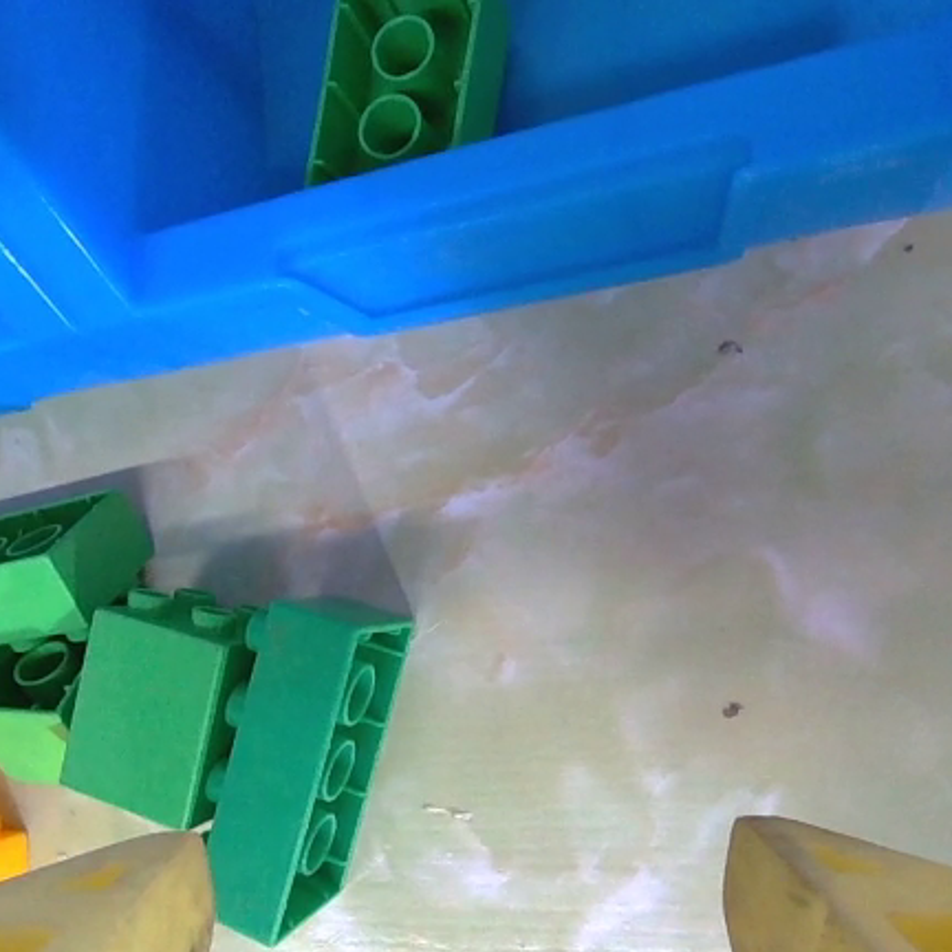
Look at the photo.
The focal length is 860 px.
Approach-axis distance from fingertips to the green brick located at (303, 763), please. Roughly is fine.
6 cm.

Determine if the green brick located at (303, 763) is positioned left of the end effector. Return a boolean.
True

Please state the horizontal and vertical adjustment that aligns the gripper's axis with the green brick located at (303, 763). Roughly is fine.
Left: 3 cm / down: 4 cm.

